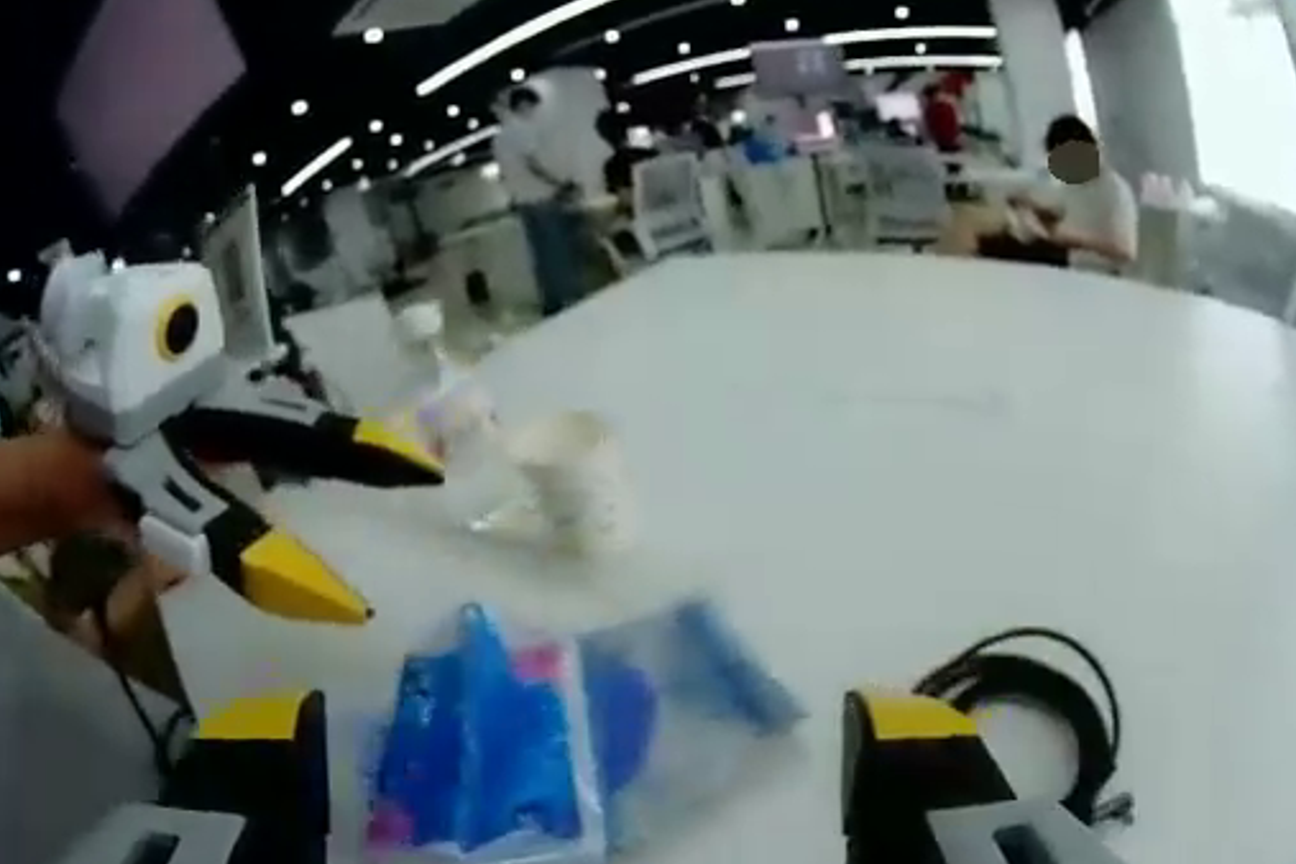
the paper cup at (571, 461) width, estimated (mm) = 63
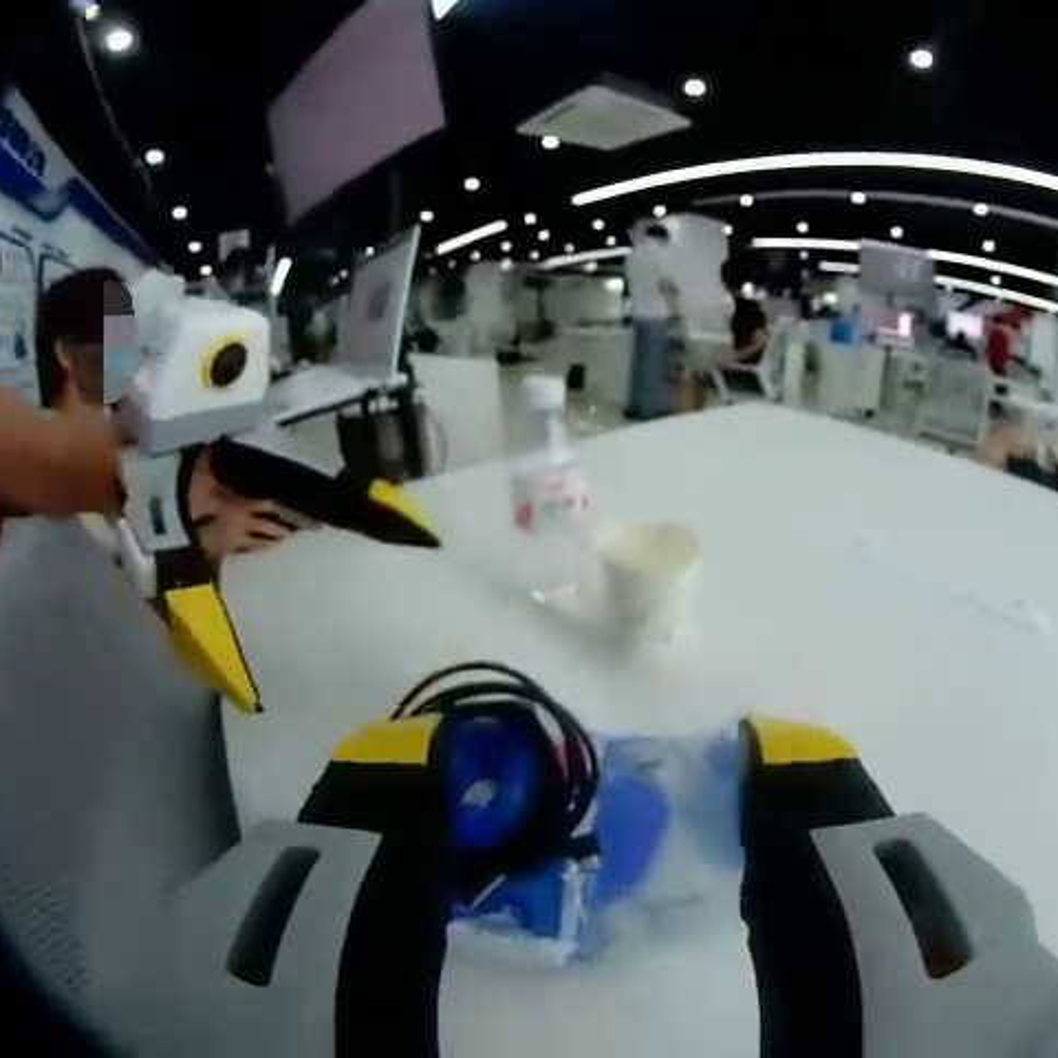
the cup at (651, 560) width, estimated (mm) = 59
